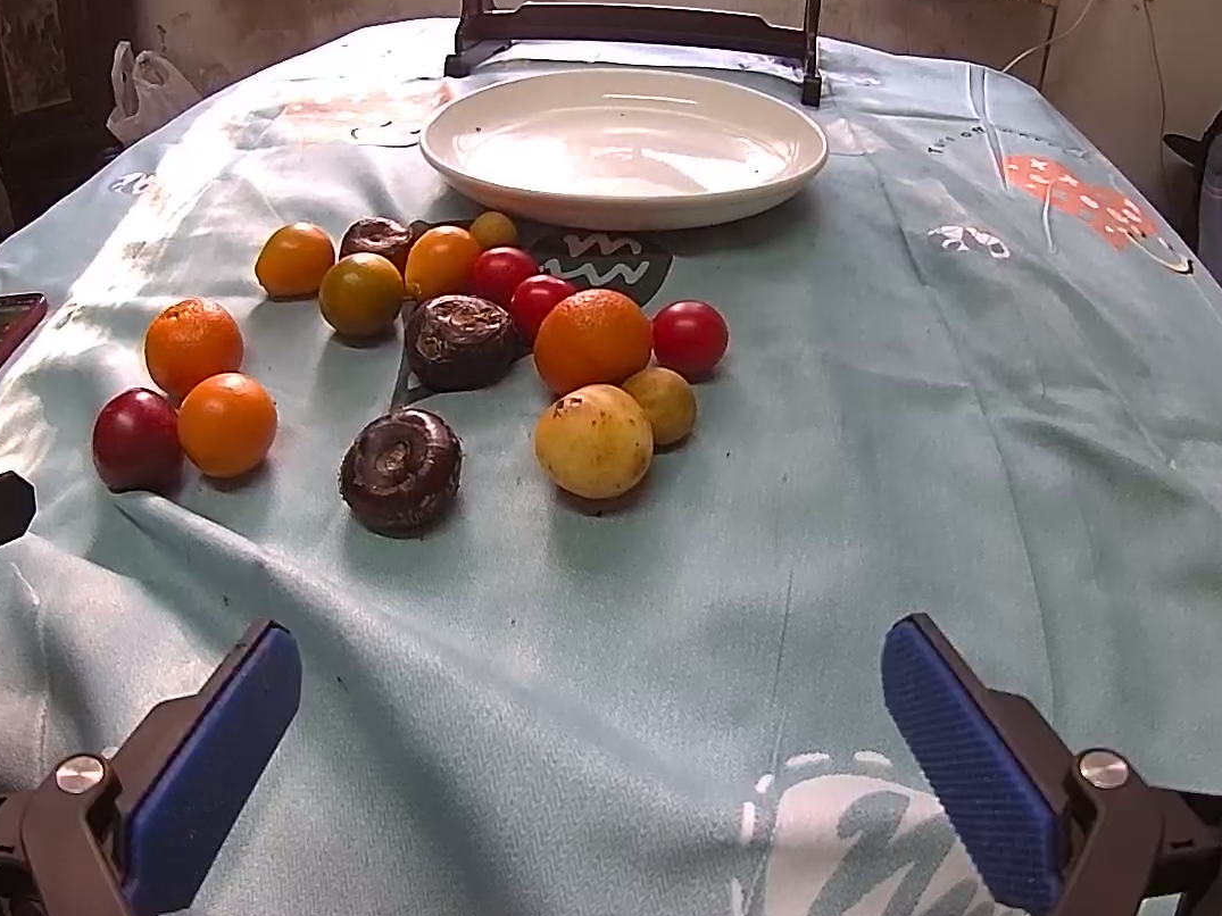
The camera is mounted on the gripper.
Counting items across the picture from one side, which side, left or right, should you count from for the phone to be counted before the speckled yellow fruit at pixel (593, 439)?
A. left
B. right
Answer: A
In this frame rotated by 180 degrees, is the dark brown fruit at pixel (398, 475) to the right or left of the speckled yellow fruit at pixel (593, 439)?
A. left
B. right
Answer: B
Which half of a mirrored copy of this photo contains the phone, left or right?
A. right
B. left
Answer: A
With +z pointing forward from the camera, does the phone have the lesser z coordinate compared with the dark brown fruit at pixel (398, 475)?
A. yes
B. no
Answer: B
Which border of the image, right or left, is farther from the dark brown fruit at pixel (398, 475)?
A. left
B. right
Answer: B
